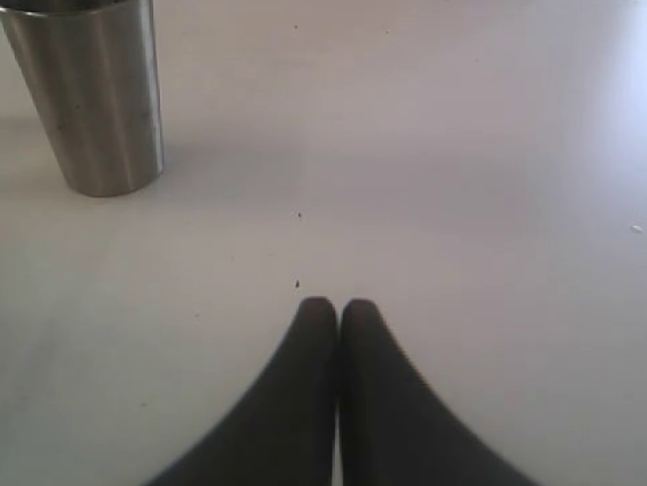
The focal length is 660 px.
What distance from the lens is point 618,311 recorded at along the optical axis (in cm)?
34.1

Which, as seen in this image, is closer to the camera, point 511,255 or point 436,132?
point 511,255

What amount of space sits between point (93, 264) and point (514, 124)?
1.010 feet

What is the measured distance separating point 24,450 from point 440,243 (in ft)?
0.752

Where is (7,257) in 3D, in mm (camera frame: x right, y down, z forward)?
(-175, 8, 374)

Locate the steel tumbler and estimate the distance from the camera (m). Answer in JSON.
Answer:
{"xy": [84, 72], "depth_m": 0.348}

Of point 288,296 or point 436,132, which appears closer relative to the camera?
point 288,296

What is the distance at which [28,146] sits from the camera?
461 millimetres

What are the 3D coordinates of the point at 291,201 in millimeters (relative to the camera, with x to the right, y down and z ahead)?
(-20, -26, 412)

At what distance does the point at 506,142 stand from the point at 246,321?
23.9cm

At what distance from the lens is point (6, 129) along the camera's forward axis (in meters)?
0.478

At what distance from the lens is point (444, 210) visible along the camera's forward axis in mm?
404

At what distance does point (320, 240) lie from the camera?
38.4cm

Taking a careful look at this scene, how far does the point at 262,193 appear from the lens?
41.9 centimetres

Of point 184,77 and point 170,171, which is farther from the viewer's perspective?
point 184,77

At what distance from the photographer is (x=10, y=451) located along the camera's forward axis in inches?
11.14

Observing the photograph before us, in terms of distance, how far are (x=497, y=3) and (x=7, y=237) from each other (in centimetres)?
52.3

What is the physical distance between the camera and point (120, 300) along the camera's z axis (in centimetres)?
34.7
